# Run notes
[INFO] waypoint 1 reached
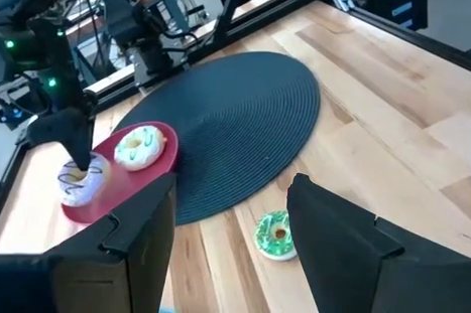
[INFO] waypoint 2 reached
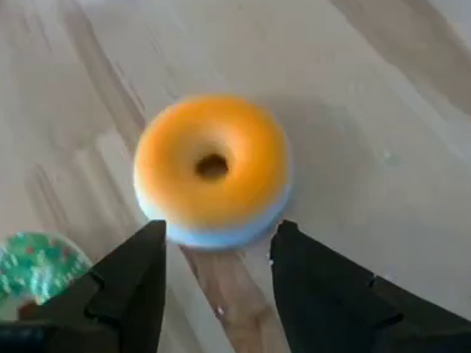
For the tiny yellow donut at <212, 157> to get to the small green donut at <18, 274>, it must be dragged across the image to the left.
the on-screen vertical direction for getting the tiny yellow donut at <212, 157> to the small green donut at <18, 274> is down
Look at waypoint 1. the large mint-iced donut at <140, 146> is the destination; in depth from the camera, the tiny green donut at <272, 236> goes farther
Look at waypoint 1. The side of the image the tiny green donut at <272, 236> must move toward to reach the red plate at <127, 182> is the left.
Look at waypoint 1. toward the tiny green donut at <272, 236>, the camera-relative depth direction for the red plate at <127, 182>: closer
